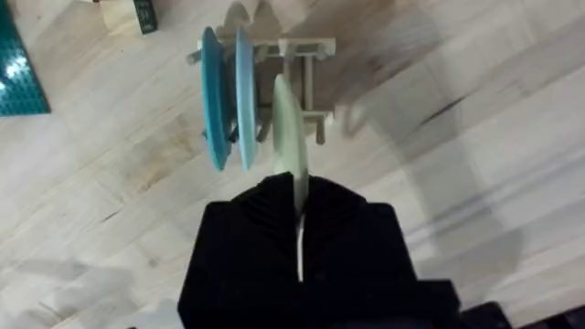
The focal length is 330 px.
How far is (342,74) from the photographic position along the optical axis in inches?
12.81

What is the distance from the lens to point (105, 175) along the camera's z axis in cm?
39.0

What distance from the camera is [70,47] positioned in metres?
0.327

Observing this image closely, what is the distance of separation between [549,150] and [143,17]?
0.418 metres

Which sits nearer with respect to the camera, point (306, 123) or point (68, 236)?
point (306, 123)

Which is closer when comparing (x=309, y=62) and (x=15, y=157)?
(x=309, y=62)

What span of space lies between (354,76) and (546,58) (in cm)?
17.6

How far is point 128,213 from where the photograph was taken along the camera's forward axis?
413 millimetres

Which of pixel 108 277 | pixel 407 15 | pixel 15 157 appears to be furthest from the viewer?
pixel 108 277

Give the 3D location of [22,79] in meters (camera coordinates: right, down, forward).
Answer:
(-0.280, -0.083, 0.341)

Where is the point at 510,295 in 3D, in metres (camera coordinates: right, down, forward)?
(0.282, 0.179, 0.439)

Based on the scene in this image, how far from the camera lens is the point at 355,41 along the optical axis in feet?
1.022

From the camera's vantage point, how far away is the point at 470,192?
37.5cm

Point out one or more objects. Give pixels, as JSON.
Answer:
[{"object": "pale cream plate", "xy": [285, 137]}]

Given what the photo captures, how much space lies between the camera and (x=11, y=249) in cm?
45.0

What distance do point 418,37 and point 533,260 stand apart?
0.316 meters

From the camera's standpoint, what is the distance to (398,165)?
0.365 m

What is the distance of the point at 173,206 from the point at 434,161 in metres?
0.306
